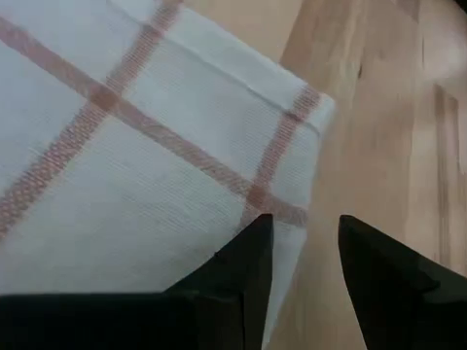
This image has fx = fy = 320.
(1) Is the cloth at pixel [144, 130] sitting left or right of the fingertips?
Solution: Left.
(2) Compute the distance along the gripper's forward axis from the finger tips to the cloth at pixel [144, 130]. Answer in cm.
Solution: 1.0 cm.
